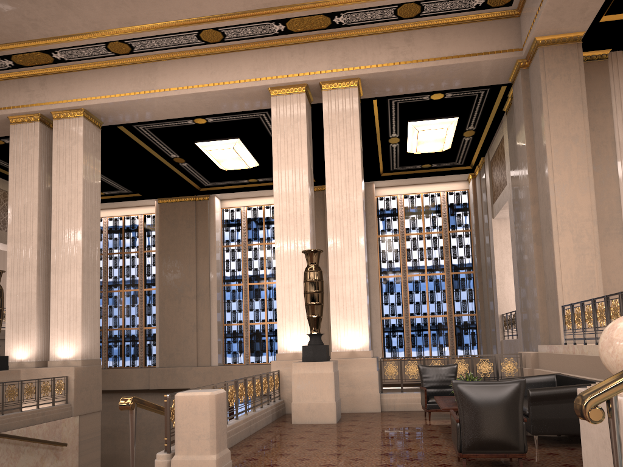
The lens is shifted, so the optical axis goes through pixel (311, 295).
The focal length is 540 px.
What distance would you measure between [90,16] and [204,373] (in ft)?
34.4

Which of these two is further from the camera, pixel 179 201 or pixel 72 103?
pixel 179 201

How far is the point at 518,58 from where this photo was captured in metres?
9.85

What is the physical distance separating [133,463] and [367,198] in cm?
1342

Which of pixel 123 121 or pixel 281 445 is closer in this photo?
pixel 281 445

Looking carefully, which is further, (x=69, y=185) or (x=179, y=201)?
(x=179, y=201)

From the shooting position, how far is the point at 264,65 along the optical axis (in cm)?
1057

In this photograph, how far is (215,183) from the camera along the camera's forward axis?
56.4 ft

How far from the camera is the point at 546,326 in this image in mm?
9448

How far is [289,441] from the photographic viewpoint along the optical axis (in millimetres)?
6813

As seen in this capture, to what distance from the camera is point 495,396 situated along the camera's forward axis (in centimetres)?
480

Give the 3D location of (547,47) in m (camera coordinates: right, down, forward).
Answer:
(4.04, -4.25, 9.19)

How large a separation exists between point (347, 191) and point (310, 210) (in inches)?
31.6

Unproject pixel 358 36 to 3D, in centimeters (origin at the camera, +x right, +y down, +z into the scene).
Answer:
(90, -497, 1031)

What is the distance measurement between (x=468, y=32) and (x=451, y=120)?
283cm

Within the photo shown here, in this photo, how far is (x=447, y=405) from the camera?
251 inches

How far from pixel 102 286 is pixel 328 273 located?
26.7 ft

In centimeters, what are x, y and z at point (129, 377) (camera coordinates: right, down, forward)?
(-591, 270, 1744)

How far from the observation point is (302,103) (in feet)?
34.6

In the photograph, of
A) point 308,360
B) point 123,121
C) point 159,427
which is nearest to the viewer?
point 308,360

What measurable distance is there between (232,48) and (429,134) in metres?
5.20

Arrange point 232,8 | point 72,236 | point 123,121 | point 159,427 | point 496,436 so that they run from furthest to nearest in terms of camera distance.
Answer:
point 159,427
point 123,121
point 72,236
point 232,8
point 496,436

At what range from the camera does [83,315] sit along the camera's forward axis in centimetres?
1095
